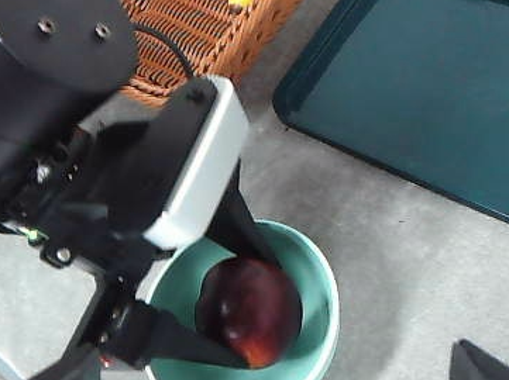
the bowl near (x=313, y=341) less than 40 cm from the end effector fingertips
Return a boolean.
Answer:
true
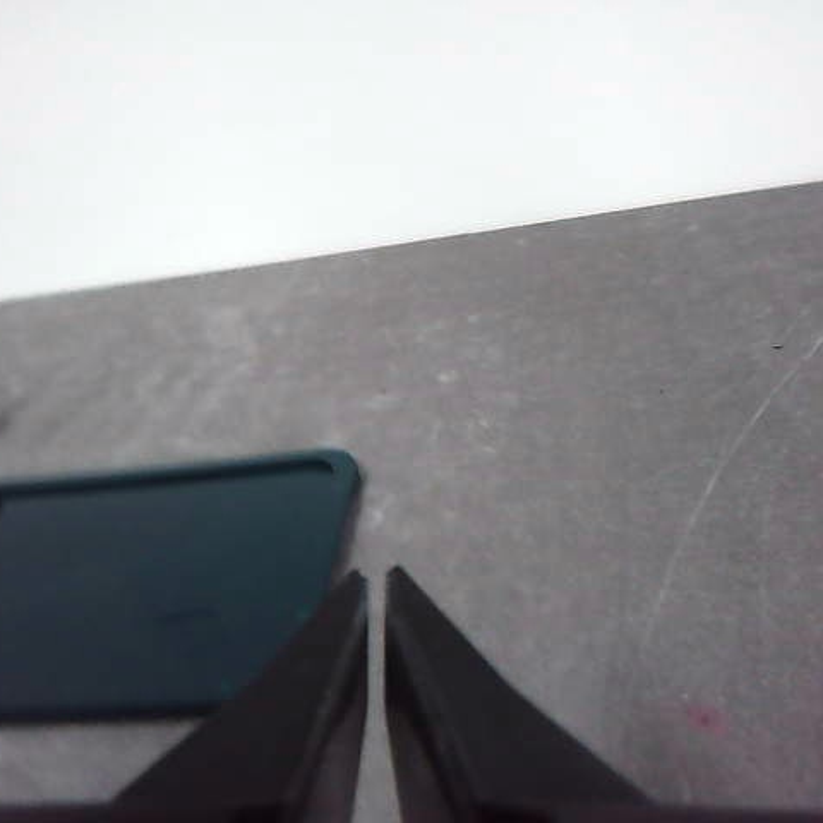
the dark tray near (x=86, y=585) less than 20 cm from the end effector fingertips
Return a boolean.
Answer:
false
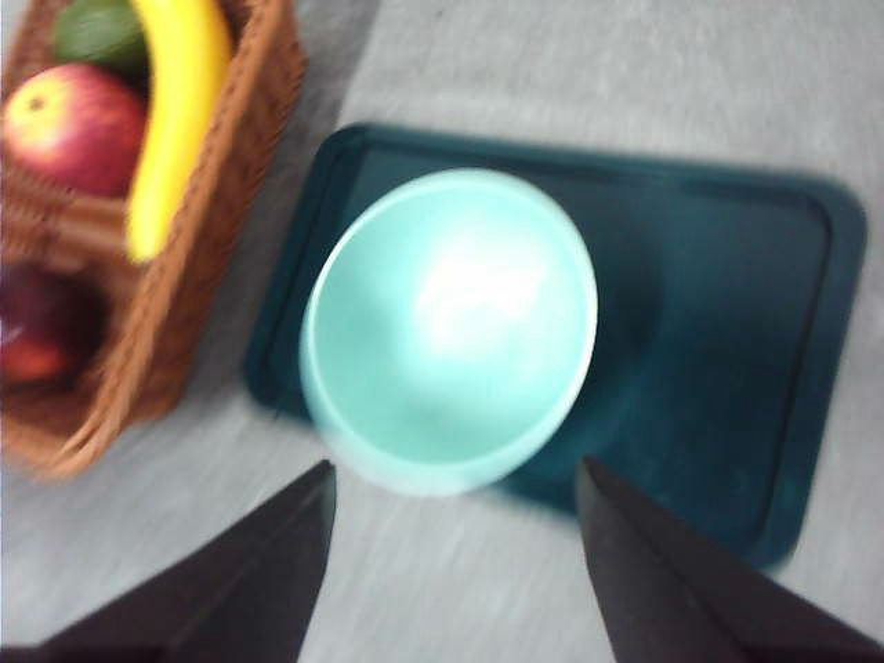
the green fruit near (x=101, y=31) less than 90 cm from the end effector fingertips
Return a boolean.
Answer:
true
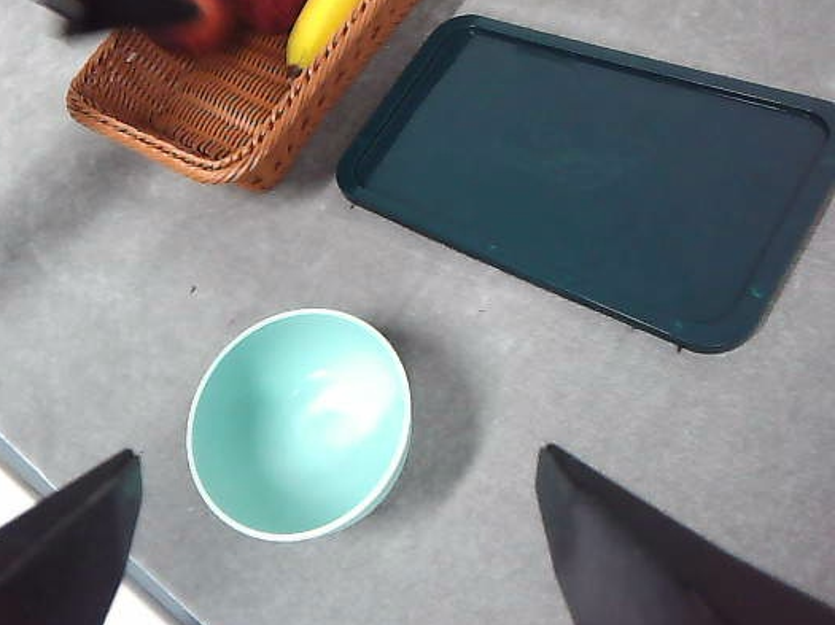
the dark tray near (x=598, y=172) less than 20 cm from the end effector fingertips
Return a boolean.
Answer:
false
